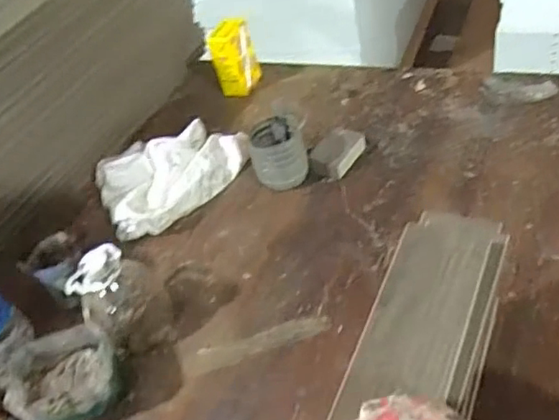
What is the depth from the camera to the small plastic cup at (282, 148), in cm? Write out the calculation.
Edge pixels: (278, 115), (278, 191)
Physical span across the line of sight ≈ 9.8 cm
Apparent span = 191 − 115 = 76 px
Focal length ≈ 580 px
Distance = focal length × physical span / apparent span = 580 × 9.8 / 76 = 74.8 cm
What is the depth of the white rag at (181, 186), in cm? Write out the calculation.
Edge pixels: (101, 202), (248, 138)
Physical span across the line of sight ≈ 22.1 cm
Apparent span = √((248 − 101)² + (202 − 138)²) = 160 px
Distance = focal length × physical span / apparent span = 580 × 22.1 / 160 = 80.1 cm
